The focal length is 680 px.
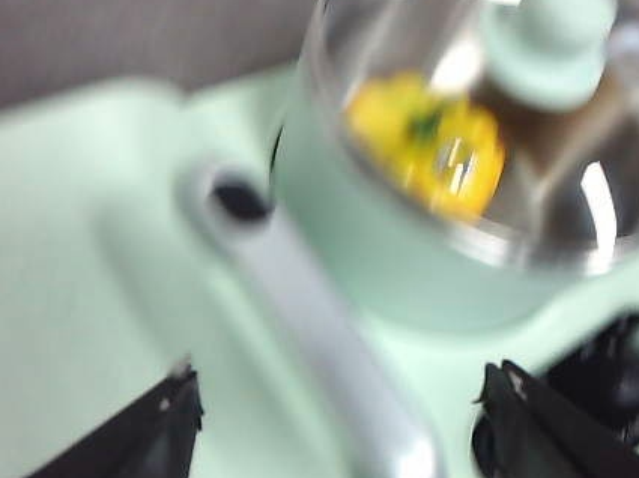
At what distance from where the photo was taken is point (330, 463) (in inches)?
9.07

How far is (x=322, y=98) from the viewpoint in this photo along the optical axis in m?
0.229

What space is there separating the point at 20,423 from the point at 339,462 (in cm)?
10.1

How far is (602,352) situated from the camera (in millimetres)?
311

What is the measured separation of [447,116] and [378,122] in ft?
0.087

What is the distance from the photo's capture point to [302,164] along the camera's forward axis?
0.837 ft

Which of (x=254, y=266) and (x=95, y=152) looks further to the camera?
(x=95, y=152)

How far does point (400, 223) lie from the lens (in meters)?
0.224

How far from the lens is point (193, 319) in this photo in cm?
24.2

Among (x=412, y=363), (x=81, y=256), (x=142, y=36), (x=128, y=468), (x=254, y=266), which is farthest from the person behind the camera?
(x=142, y=36)

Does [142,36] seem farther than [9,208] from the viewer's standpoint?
Yes

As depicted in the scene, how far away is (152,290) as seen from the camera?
0.799 ft

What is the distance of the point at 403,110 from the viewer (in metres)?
0.268

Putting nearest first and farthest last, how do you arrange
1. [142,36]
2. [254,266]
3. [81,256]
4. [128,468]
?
1. [128,468]
2. [254,266]
3. [81,256]
4. [142,36]

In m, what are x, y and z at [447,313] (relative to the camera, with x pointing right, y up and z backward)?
(0.050, -0.029, -0.267)

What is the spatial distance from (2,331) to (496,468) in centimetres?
19.0

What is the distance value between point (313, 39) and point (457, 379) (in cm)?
15.3

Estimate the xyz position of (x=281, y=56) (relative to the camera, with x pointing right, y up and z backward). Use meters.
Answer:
(-0.023, 0.112, -0.418)

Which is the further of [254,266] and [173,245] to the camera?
[173,245]

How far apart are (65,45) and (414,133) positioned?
0.750 feet

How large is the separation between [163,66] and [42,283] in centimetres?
19.4

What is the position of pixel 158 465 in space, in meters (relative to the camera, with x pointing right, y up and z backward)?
(-0.023, -0.033, -0.101)

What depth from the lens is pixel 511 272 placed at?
0.741 feet
